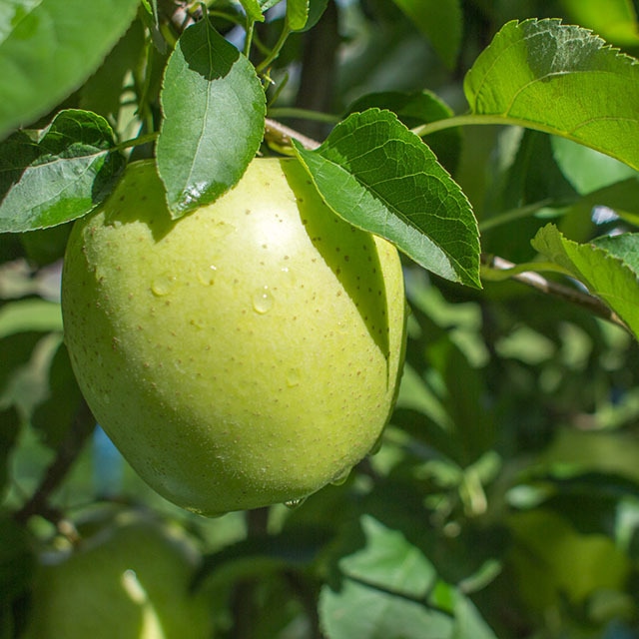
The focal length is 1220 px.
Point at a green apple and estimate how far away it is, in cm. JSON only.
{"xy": [233, 337], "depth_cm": 26.3}
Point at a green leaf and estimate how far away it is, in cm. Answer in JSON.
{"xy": [207, 119], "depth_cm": 25.8}
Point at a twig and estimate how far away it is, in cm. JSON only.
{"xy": [557, 291], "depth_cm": 31.5}
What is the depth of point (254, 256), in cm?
26.4
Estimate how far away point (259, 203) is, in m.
0.269
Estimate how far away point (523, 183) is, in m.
0.356
